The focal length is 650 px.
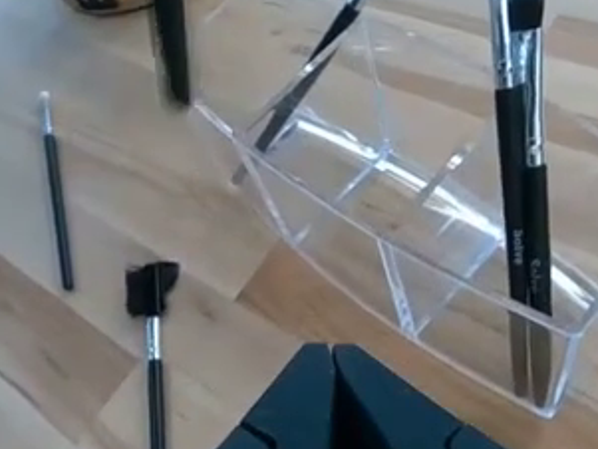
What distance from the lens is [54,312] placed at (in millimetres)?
301

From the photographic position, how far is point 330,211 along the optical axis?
0.294 meters

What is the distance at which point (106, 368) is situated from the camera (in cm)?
27.8

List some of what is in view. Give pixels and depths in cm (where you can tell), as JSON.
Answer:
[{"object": "short black brush", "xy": [151, 366], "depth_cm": 27.0}, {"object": "clear holder", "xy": [438, 257]}]

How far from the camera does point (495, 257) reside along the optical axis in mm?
262

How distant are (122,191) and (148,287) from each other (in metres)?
0.067

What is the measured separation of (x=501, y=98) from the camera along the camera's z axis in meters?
0.199

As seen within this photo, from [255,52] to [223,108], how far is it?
41 millimetres

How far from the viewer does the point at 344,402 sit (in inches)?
3.35

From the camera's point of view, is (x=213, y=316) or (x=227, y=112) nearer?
(x=213, y=316)

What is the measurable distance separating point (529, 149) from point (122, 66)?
0.872ft

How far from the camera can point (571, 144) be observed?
28.2cm

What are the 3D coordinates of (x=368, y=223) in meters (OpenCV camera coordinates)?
(0.030, 0.000, 0.285)

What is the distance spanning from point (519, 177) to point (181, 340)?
155mm

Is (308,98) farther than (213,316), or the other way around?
(308,98)

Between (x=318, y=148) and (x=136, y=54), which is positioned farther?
(x=136, y=54)

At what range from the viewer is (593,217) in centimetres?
26.1

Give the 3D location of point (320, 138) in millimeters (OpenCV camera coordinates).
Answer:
(10, -42, 319)
